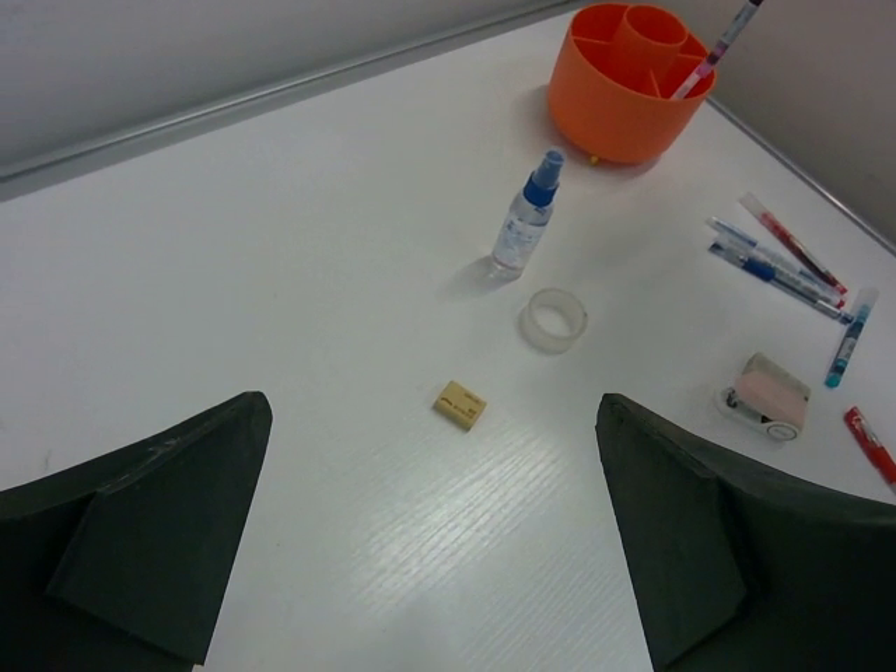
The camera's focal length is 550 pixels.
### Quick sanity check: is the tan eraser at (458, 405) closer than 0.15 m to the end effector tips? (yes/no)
No

